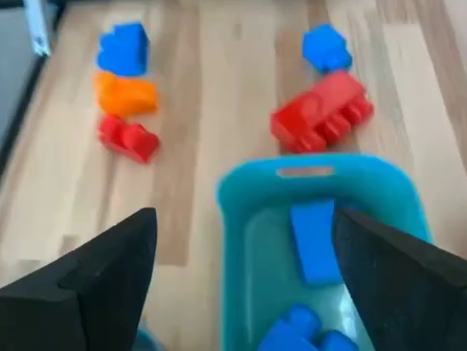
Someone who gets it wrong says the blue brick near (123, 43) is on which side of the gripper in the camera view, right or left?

right

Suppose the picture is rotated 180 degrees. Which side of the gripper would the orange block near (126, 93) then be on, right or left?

right

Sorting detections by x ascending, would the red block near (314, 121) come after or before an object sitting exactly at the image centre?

after

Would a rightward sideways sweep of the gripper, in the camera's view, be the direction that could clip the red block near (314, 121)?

yes

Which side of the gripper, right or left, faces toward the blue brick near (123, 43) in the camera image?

left

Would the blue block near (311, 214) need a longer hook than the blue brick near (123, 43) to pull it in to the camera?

no

